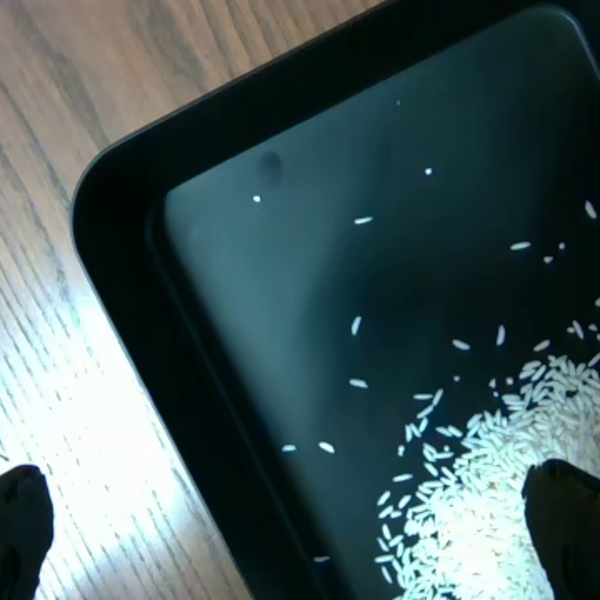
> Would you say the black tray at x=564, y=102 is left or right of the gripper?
For the black tray at x=564, y=102, it's right.
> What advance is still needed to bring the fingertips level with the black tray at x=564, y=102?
12 cm along the approach axis.
